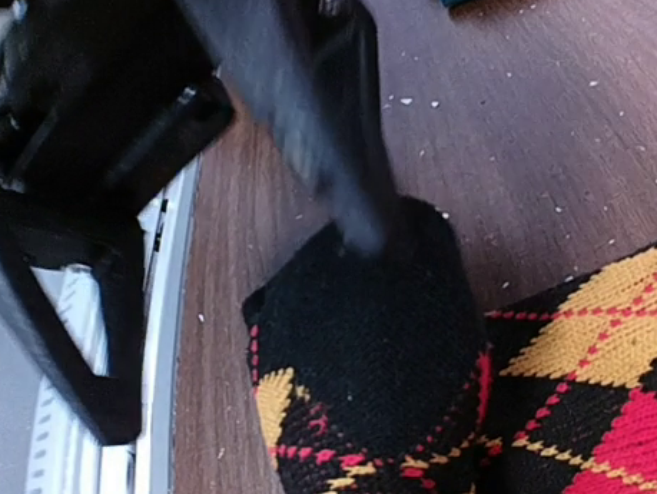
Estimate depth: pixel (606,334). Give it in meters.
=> About 0.087 m
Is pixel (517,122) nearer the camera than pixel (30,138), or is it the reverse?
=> Pixel (30,138)
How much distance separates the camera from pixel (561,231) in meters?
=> About 0.124 m
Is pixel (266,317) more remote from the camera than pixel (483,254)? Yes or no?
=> No
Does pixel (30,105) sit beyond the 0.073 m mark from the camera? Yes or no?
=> Yes
